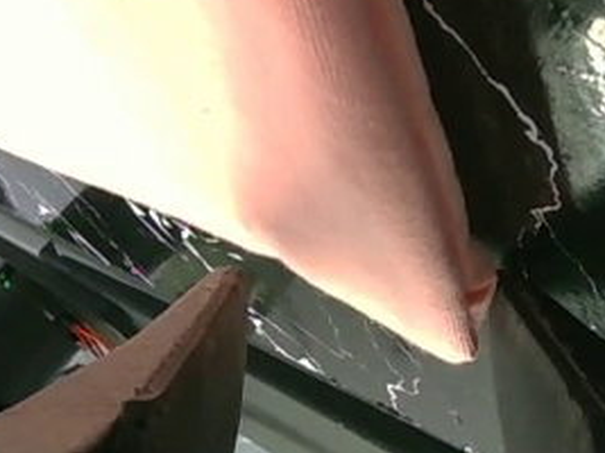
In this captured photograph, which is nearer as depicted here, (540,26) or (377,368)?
(540,26)

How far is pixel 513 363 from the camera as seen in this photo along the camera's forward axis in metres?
0.129

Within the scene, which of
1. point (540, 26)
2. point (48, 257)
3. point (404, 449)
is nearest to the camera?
point (540, 26)

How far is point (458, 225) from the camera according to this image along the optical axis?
12.3 cm

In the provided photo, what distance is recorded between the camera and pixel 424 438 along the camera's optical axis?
0.278 m

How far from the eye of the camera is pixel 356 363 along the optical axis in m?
0.251

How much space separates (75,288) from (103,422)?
39.6cm

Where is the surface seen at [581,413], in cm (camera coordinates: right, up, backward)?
(2.8, -1.8, -8.7)

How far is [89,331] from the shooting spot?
503 mm

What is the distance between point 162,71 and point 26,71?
0.188ft

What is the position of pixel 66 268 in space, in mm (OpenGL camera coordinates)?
(-120, -21, -467)

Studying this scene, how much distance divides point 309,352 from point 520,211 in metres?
0.157

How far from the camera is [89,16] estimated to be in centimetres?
13.0

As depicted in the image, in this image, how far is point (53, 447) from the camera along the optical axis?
3.16 inches

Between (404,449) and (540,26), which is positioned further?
(404,449)

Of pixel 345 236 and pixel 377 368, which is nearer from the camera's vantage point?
pixel 345 236

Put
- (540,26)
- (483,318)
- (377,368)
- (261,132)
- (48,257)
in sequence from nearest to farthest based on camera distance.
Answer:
(540,26) < (261,132) < (483,318) < (377,368) < (48,257)

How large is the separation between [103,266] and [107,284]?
0.034m

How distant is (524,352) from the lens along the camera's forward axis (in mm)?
118

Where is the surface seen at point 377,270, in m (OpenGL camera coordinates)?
(0.011, -0.006, -0.133)

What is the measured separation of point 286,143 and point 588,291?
0.171ft

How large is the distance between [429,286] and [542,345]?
0.082ft

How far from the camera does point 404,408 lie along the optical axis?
25.7 centimetres
